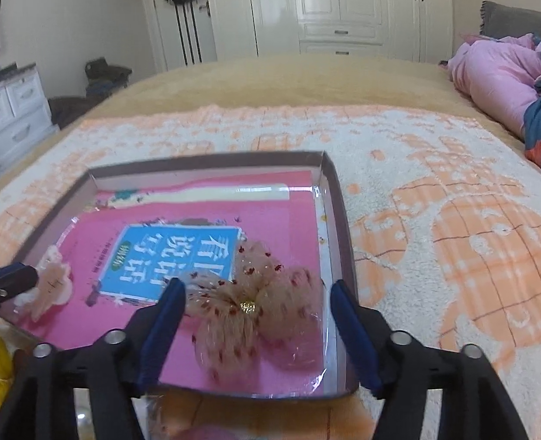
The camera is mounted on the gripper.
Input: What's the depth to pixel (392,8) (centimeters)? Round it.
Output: 170 centimeters
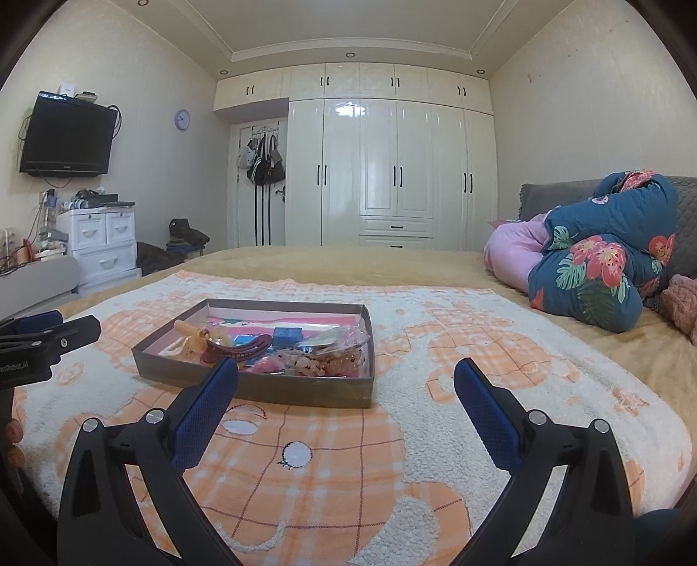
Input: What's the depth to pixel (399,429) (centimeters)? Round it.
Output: 22 centimeters
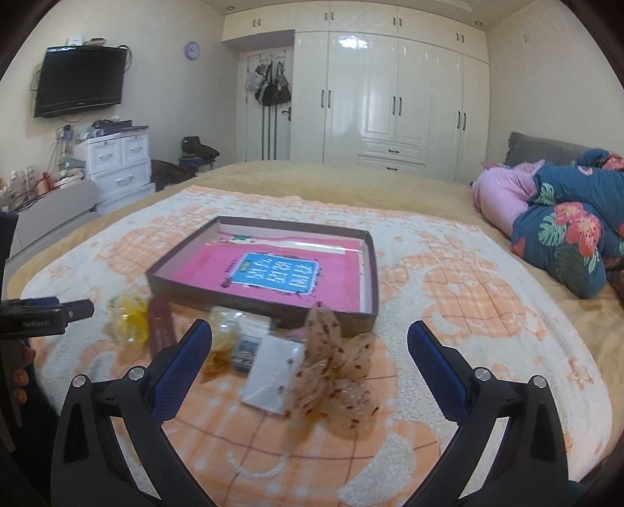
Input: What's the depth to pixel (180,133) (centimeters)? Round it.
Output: 203 centimeters
